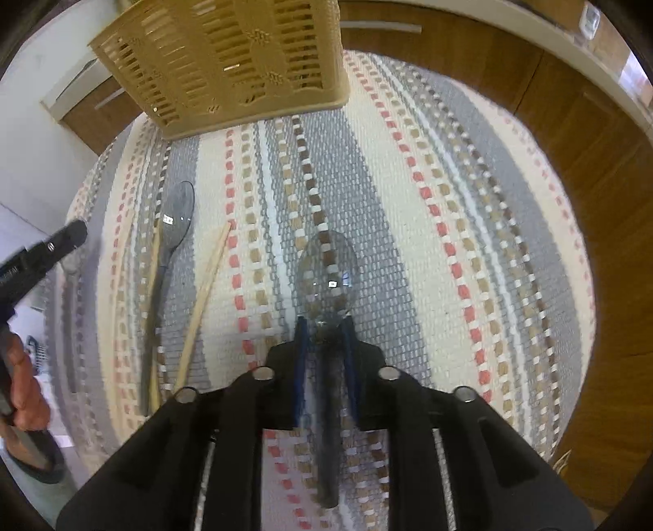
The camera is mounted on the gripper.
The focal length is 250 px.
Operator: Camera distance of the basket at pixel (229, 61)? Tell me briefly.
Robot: That's 12.1 centimeters.
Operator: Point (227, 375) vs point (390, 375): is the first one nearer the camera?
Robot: no
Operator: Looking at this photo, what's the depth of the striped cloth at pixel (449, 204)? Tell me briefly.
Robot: Somewhere near 14.0 centimeters.
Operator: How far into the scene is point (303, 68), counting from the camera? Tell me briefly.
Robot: Roughly 13.6 centimeters from the viewpoint.
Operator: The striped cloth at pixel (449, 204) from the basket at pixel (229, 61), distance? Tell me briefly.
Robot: 17.7 centimeters
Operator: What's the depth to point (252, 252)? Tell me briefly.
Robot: Roughly 14.6 centimeters from the viewpoint.
